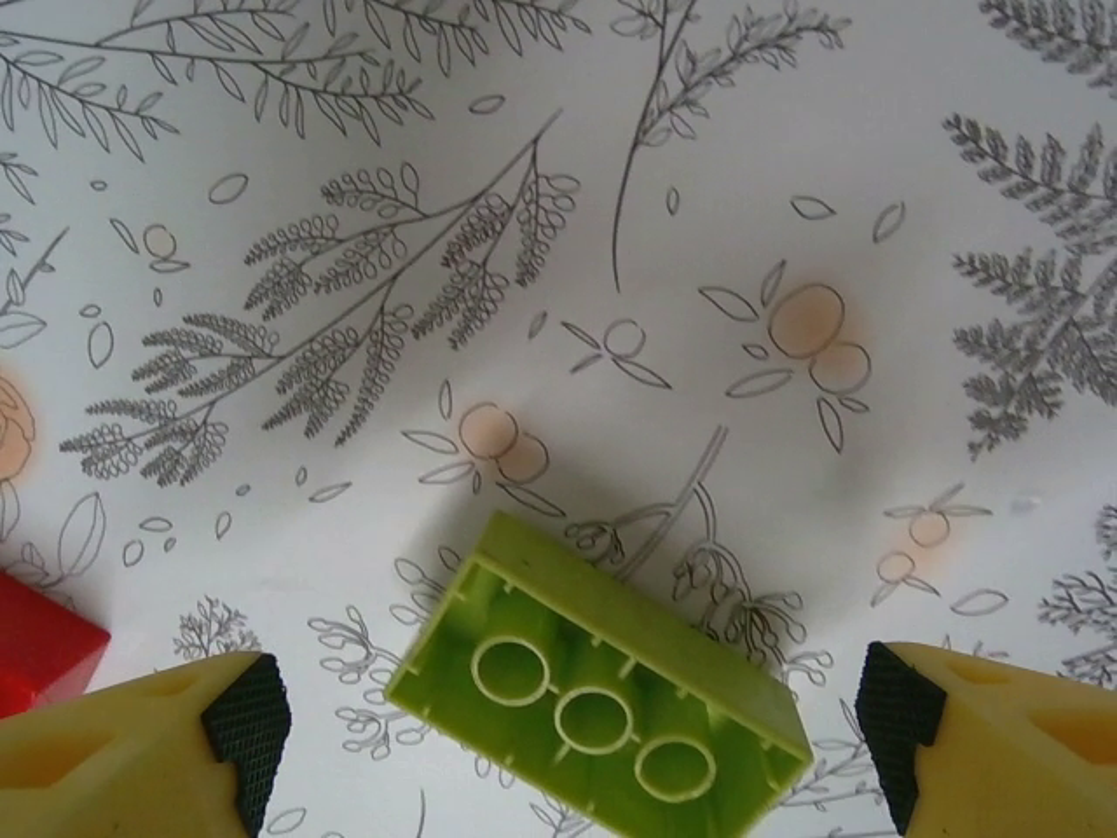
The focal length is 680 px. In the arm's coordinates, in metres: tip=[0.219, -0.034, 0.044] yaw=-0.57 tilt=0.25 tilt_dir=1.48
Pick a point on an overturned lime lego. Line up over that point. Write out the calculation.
Overturned lime lego: pixel (603, 690)
Spot straight below the gripper: (581, 620)
Gap right in the picture: about 0.003 m
Gap up in the picture: about -0.011 m
Picture right, in the arm's axes = (cos(yaw), sin(yaw)) = (cos(-0.57), sin(-0.57)) = (0.842, -0.540)
Picture up, in the arm's axes = (-sin(yaw), cos(yaw)) = (0.540, 0.842)
Move = gap right * picture right + gap up * picture up = 0.003 * (0.842, -0.540) + (-0.011) * (0.540, 0.842) = (-0.003, -0.011) m
Goal = tip + move = (0.219, -0.034) + (-0.003, -0.011) = (0.216, -0.045) m
Length of the move = sqrt((-0.003)^2 + (-0.011)^2) = 0.011 m
Lined up to begin with (within 0.02 m)? 0.011 < 0.02, so yes
